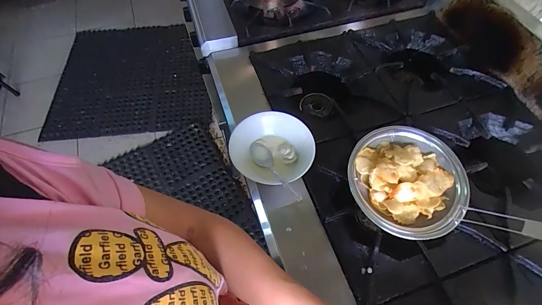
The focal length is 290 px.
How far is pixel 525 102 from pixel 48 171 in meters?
0.879

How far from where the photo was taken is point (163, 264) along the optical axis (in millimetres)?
203

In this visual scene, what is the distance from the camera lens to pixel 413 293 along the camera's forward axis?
1.528ft

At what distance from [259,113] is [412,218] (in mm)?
330

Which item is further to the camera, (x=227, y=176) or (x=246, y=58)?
(x=227, y=176)

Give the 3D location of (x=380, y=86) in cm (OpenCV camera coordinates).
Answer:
(30.8, -18.5, 81.9)

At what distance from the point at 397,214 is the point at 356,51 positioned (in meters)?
0.465

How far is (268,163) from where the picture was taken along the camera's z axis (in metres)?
0.563

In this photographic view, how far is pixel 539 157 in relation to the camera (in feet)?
1.985

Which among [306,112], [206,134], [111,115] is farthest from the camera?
[111,115]

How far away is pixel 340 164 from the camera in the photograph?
0.572 metres

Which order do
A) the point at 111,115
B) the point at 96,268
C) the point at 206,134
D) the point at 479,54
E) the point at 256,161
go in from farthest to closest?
the point at 111,115
the point at 206,134
the point at 479,54
the point at 256,161
the point at 96,268

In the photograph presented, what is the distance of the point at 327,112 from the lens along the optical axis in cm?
75.8

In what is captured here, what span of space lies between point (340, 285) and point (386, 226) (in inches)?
8.35

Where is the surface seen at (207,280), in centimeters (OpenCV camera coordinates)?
(-5.1, 10.3, 23.4)

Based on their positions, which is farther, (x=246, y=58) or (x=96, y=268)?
(x=246, y=58)

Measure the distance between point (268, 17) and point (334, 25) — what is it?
200 mm

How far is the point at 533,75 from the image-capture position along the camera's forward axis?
63.6 centimetres

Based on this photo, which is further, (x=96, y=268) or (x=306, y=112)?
(x=306, y=112)

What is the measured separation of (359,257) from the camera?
0.491m

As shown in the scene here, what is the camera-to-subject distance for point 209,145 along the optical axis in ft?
5.166

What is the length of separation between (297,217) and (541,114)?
59.1 centimetres

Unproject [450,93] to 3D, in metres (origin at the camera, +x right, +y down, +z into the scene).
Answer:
(0.426, -0.140, 0.691)
